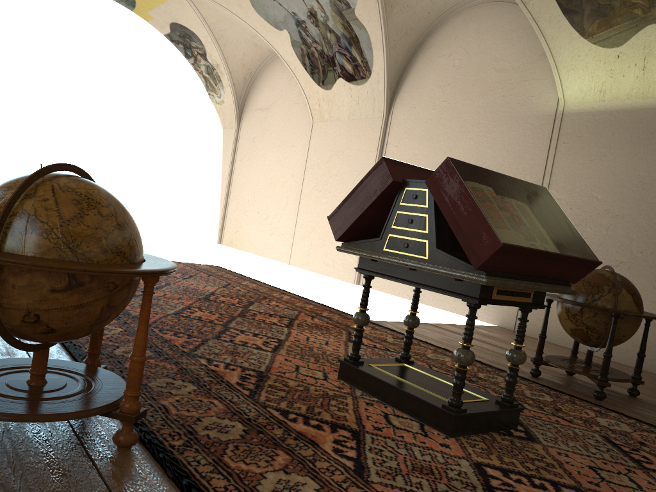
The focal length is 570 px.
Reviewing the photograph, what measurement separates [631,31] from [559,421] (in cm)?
690

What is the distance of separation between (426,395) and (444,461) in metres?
0.82

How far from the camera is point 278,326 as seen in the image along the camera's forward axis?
22.9 ft

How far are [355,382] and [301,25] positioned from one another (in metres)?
12.0

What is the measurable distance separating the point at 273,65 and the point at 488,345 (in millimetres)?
13476

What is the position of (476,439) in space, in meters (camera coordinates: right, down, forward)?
(1.06, 1.30, 4.05)

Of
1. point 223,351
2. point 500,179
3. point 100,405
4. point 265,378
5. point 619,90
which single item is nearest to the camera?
point 100,405

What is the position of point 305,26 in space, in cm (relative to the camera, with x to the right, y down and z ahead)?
(-58, -588, 1447)

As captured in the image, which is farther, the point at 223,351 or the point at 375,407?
the point at 223,351

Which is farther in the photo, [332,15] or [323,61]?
[323,61]

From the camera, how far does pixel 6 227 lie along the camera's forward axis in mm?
2628

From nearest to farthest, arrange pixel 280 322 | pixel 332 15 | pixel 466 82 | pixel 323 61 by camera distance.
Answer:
pixel 280 322
pixel 466 82
pixel 332 15
pixel 323 61

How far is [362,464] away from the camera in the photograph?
130 inches

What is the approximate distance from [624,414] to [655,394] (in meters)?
1.75

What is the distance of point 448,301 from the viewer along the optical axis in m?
11.9

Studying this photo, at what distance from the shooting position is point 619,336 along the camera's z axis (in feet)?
20.5

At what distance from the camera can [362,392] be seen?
4.75 metres

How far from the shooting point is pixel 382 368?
16.2ft

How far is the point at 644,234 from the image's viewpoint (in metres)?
8.81

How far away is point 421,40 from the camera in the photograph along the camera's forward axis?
1323 cm

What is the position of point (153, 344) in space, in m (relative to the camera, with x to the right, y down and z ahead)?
(-1.57, 0.78, 5.12)

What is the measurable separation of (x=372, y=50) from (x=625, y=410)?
1012 centimetres

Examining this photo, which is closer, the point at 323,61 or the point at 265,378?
the point at 265,378
